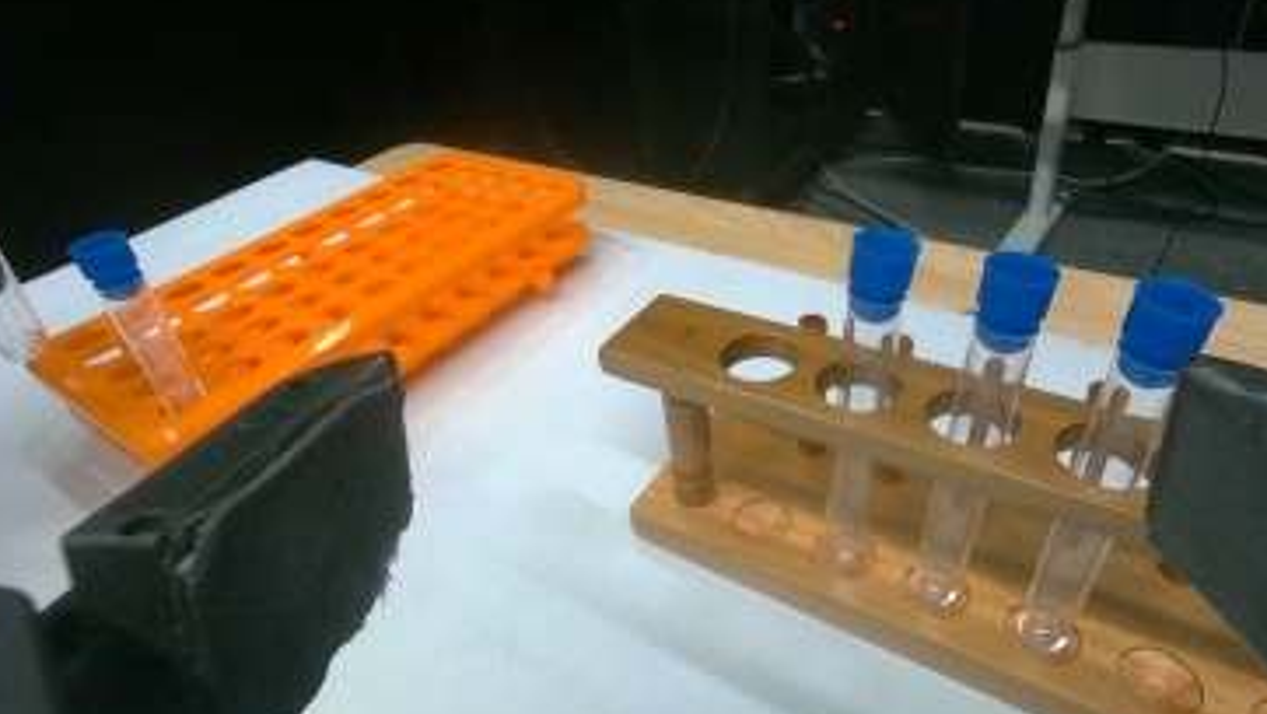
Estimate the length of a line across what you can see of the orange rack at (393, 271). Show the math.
Physical size ≈ 24.2 cm
Opposite edges: (89, 425), (581, 189)
Size in the image = √((581 - 89)² + (425 - 189)²) = 546 px
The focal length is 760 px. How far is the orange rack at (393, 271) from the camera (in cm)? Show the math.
Distance from the camera = focal length × physical size / size in the image = 760 × 24.2 / 546 = 33.7 cm
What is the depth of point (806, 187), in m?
1.951
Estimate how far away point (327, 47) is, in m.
1.331
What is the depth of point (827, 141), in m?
2.018
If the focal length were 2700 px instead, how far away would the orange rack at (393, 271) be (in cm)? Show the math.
Distance from the camera = focal length × physical size / size in the image = 2700 × 24.2 / 546 = 119.7 cm
